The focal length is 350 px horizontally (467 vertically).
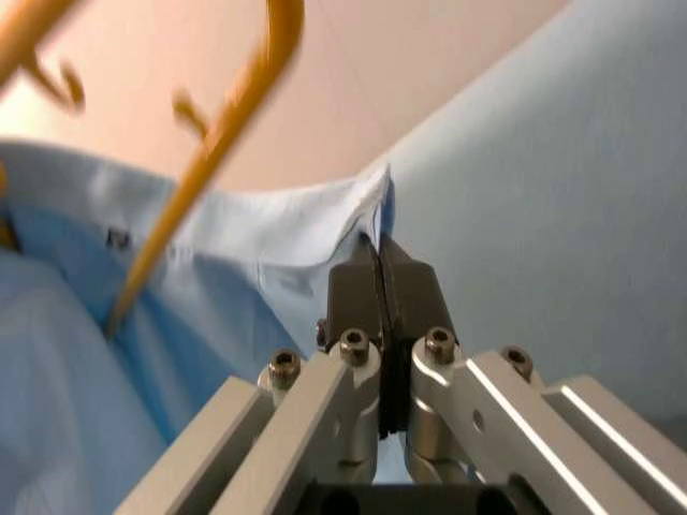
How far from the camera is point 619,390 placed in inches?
17.65

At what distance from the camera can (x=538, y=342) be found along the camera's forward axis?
1.597ft

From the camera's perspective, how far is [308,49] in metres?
0.609

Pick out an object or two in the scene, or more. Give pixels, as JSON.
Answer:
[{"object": "hanger", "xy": [220, 133]}]
